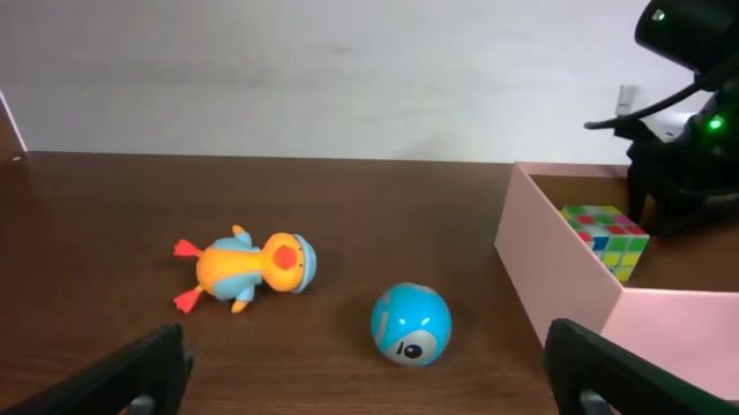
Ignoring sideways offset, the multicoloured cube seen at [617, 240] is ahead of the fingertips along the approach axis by 22.3 cm.
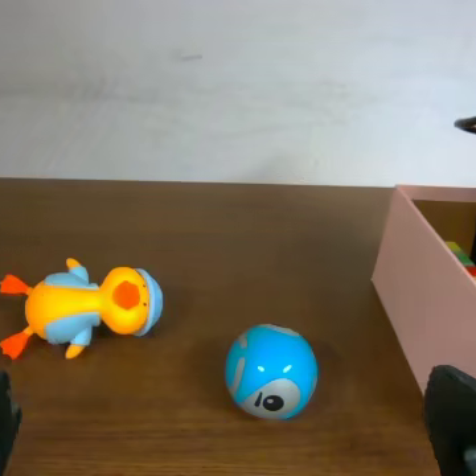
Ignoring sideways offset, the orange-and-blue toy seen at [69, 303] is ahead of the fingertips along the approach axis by 18.8 cm.
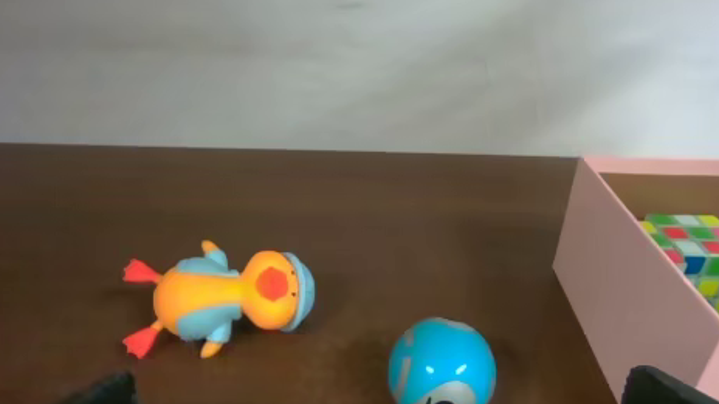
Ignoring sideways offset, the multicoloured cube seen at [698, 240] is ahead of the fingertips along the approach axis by 24.2 cm.
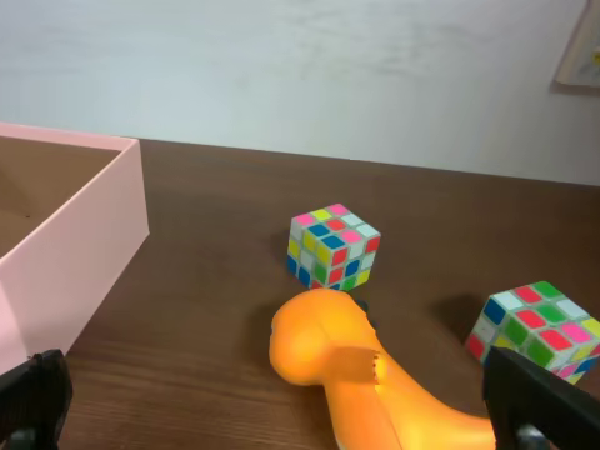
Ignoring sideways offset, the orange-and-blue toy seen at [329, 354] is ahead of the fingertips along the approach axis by 11.5 cm.
